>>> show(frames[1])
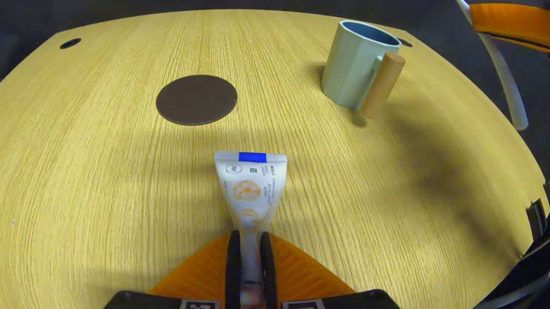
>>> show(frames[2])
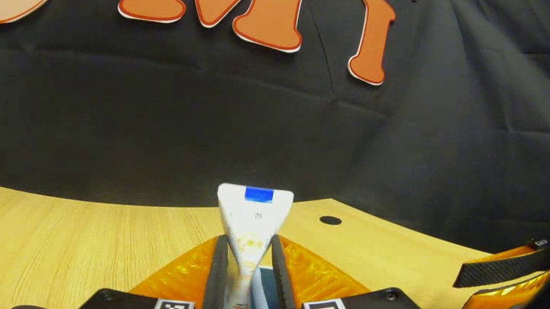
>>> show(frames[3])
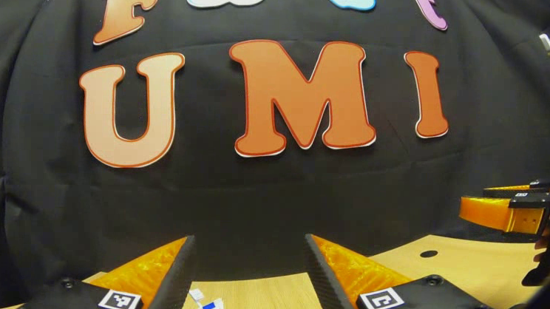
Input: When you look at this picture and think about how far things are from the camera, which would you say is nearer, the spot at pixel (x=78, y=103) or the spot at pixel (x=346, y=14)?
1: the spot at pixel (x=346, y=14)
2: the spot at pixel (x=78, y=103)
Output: 2
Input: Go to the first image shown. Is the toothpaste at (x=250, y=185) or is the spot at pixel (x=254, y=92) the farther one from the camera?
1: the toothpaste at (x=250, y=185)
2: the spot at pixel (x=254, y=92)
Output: 2
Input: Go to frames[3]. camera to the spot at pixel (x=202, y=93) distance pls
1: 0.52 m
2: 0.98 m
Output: 1
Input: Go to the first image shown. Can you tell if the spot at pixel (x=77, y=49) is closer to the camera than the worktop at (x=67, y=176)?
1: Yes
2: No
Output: 2
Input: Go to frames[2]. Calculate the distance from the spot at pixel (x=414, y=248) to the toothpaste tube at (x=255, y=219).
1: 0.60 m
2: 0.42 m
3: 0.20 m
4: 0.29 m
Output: 2
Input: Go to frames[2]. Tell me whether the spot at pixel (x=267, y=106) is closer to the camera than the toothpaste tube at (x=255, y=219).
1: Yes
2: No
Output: 2
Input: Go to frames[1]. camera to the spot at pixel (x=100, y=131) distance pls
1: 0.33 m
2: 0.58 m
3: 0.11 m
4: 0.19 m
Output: 4
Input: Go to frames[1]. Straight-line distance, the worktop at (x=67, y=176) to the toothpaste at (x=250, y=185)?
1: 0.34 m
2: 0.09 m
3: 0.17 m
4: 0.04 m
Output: 3
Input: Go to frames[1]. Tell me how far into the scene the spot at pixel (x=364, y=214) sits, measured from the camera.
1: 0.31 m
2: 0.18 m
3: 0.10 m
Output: 2
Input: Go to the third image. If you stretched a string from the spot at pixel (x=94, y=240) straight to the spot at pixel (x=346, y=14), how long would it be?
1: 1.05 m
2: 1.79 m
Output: 1
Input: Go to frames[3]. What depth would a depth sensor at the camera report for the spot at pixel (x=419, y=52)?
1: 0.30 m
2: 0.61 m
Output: 2
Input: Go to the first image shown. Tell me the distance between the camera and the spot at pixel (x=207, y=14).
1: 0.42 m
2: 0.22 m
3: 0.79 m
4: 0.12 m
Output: 1
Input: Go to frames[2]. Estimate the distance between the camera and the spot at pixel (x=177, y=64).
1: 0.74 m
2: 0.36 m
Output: 2
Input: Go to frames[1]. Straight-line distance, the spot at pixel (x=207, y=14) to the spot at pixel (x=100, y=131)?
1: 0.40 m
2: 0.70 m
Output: 1
